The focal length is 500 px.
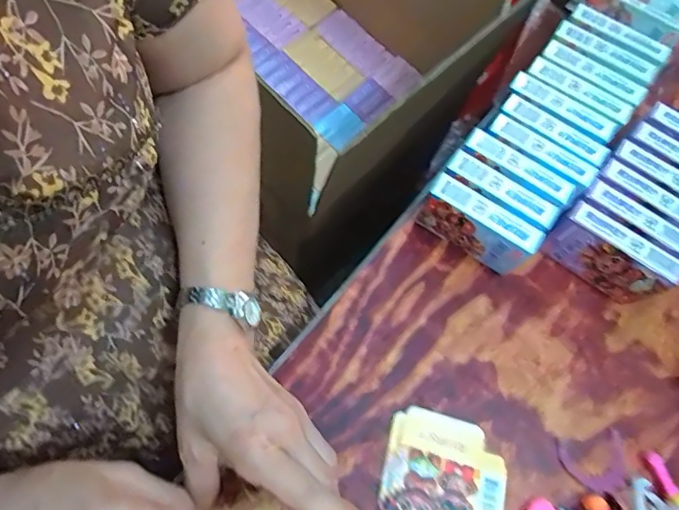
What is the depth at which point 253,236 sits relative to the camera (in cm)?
34.9

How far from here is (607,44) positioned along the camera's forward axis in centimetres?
47.2

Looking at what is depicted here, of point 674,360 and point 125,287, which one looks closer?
point 125,287

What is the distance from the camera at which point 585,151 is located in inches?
16.88

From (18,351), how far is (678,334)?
1.665 feet

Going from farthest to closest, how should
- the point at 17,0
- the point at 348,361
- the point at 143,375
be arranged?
the point at 348,361 → the point at 143,375 → the point at 17,0

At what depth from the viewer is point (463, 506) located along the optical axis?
0.384 metres

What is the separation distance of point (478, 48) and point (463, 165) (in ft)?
1.467

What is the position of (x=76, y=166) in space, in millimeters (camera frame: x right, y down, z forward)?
(-106, -35, 198)

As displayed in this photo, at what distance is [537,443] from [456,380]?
0.078 m

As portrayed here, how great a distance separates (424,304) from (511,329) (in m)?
0.077

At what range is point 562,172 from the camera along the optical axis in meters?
0.420

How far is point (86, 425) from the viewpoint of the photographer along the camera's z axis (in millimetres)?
327

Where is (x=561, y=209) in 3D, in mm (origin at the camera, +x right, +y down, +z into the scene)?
(175, -36, 409)

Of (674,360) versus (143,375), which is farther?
(674,360)

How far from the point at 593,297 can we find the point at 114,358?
395 millimetres

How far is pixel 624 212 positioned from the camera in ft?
1.352

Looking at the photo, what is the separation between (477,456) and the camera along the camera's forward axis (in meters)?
0.399

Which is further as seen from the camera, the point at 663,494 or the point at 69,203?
the point at 663,494

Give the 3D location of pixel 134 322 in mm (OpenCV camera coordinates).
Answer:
(-136, 45, 327)

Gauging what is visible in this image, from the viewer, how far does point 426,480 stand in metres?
0.388

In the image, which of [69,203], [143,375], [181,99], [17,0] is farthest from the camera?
[143,375]

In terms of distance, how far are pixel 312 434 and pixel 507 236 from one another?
212 mm
